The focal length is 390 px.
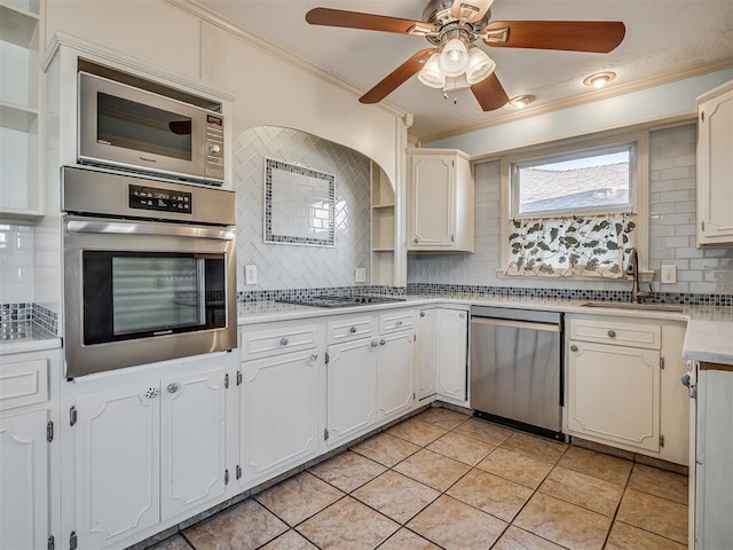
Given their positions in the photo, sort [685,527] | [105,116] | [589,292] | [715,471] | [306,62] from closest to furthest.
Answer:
[715,471] < [105,116] < [685,527] < [306,62] < [589,292]

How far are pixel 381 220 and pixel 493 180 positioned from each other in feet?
3.62

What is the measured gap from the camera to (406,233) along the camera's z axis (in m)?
3.39

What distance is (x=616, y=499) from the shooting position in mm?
1989

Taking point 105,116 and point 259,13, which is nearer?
point 105,116

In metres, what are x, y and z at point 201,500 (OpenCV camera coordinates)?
(-0.73, 0.99, 1.70)

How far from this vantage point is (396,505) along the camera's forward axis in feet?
6.28

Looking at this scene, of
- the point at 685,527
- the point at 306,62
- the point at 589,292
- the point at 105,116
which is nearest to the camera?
the point at 105,116

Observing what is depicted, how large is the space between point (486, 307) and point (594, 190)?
130 cm

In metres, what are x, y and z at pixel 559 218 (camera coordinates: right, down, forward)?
(1.60, -0.47, 3.19)

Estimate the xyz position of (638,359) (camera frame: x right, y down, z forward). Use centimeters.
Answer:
(163, 51, 231)

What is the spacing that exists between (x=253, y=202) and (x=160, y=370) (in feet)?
4.51

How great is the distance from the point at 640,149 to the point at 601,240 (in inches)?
27.0

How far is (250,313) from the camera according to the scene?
6.66ft

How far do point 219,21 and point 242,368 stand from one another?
181 cm

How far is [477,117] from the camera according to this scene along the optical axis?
345cm

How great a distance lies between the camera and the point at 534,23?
161 centimetres

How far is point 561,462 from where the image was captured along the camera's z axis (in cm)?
236

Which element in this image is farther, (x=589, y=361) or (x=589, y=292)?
(x=589, y=292)

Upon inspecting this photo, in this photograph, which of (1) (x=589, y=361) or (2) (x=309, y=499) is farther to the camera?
(1) (x=589, y=361)

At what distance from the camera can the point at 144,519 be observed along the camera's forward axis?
1527 mm

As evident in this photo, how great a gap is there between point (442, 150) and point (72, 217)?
9.23ft

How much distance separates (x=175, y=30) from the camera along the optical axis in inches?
74.2
